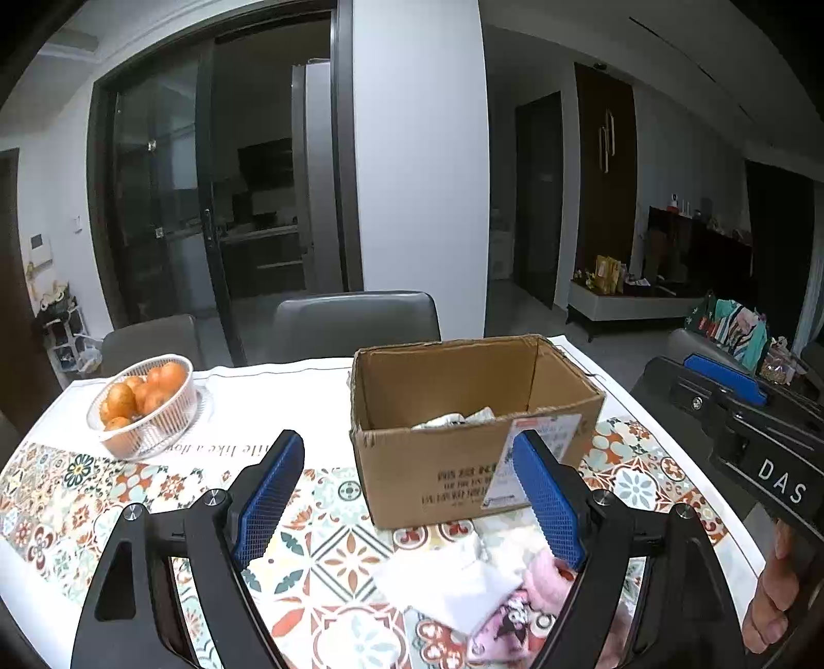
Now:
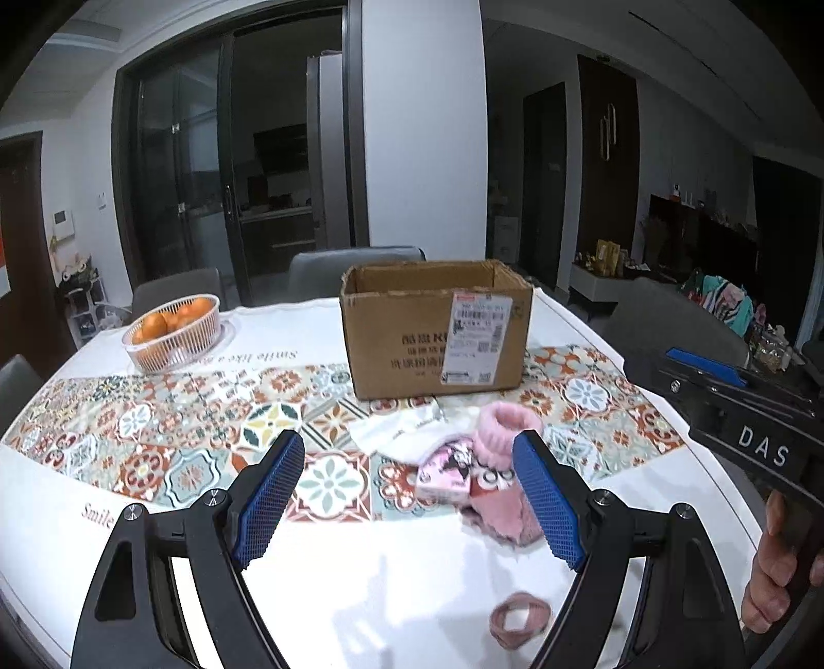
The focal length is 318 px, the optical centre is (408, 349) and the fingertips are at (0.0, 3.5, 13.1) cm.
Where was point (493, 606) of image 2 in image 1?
out of view
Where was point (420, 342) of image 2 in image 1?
[461, 476]
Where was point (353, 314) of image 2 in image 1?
[371, 455]
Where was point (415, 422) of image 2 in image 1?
[455, 567]
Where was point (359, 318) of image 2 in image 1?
[380, 458]
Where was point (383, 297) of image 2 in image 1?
[415, 433]
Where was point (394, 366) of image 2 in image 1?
[426, 502]
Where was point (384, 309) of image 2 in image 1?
[417, 445]
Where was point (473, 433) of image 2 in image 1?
[525, 578]
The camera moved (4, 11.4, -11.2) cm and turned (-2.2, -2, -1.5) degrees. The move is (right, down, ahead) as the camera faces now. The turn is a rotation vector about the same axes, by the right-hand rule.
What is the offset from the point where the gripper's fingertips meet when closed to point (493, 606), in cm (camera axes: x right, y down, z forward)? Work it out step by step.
In image 1: out of view, so can't triangulate
Depth by eye ≈ 18.9 cm
Right of the camera ≈ 7.0 cm
Down from the camera ≈ 21.0 cm
Offset = (right, down, depth) - fingertips = (7.0, 21.0, 18.9) - (0.0, 3.5, 13.1) = (7.0, 17.5, 5.8) cm
Is that point where the fingertips would close? no
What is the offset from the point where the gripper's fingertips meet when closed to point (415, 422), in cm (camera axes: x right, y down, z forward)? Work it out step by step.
In image 1: (455, 567)
Lens distortion: too large to triangulate
Depth by eye ≈ 36.9 cm
Right of the camera = (x - centre x) × depth / focal length = (415 - 408) × 36.9 / 318 = 0.8 cm
Down from the camera = (y - centre y) × depth / focal length = (422 - 349) × 36.9 / 318 = 8.5 cm
Offset = (right, down, depth) - fingertips = (0.8, 8.5, 36.9) - (0.0, 3.5, 13.1) = (0.8, 5.0, 23.8) cm
Is that point where the fingertips would close? no
